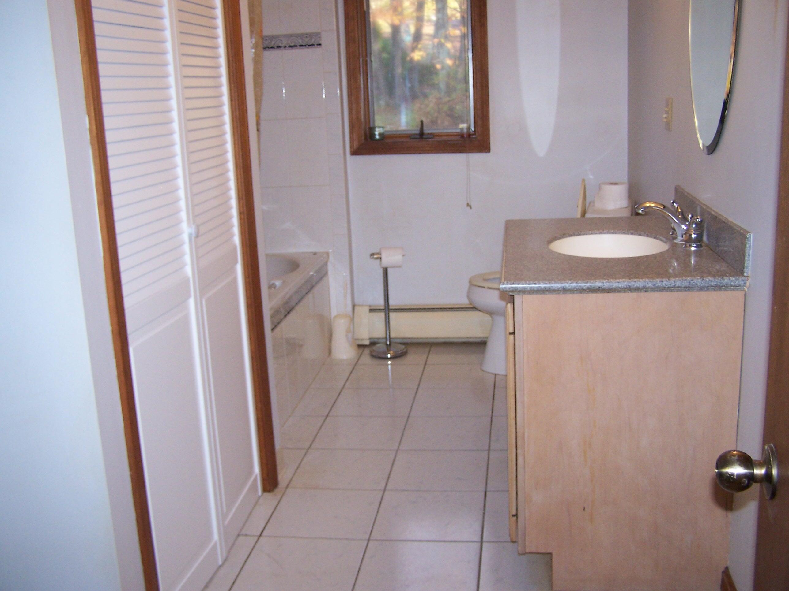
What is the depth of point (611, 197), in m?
3.667
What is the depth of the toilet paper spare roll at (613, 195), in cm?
371.9
